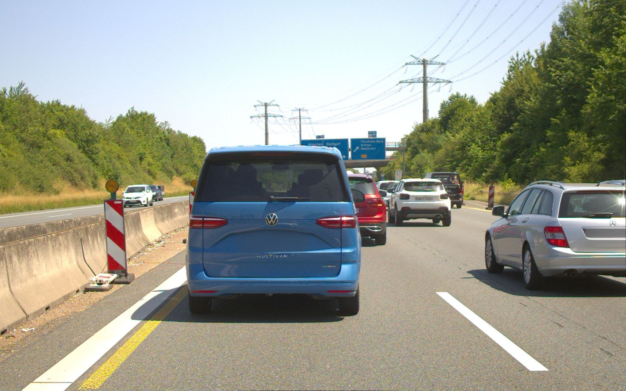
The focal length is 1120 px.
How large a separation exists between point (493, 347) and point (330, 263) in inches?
84.7

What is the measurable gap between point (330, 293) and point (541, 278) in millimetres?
4362

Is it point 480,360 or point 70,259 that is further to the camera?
point 70,259

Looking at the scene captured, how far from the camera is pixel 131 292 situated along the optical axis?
15.1 meters

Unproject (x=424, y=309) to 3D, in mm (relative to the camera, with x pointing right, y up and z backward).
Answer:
(1322, -1360, -12969)

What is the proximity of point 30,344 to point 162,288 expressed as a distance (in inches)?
207

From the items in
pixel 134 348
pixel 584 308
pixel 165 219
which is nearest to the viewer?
pixel 134 348

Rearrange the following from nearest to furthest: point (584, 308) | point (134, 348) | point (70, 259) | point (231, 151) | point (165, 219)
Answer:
point (134, 348) → point (231, 151) → point (584, 308) → point (70, 259) → point (165, 219)

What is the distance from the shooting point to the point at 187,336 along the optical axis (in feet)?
35.1

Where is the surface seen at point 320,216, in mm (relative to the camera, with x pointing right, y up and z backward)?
(102, -259, -11517)

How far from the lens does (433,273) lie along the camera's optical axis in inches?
695

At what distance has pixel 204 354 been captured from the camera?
31.5ft

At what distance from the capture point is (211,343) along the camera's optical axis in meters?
10.2

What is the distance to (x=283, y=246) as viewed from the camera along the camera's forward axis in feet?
38.1

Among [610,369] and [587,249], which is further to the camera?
[587,249]

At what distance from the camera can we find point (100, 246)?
16932mm

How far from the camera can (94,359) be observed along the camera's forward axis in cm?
936

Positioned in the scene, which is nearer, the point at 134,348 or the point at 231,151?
the point at 134,348

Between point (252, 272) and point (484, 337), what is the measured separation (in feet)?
8.12

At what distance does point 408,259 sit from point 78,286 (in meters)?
8.14

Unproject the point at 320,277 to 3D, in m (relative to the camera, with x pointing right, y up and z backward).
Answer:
(0.10, -0.88, -11.57)

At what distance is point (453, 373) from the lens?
872cm

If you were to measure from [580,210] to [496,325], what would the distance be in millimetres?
3304
